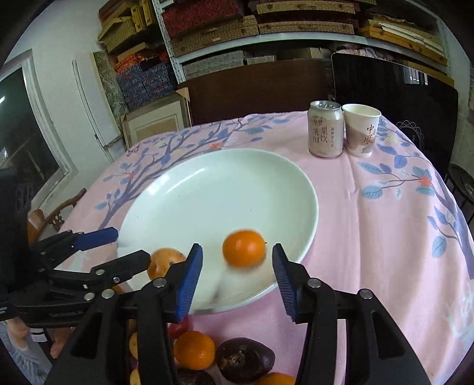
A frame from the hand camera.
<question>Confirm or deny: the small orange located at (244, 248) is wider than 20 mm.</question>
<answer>Yep</answer>
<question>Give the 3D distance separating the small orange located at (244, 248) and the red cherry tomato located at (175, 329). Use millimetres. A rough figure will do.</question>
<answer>100 mm</answer>
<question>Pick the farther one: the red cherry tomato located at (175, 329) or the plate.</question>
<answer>The plate</answer>
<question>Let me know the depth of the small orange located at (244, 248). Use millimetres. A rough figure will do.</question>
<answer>161 mm</answer>
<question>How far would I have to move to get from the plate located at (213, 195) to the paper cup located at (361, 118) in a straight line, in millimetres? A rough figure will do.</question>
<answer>268 mm</answer>
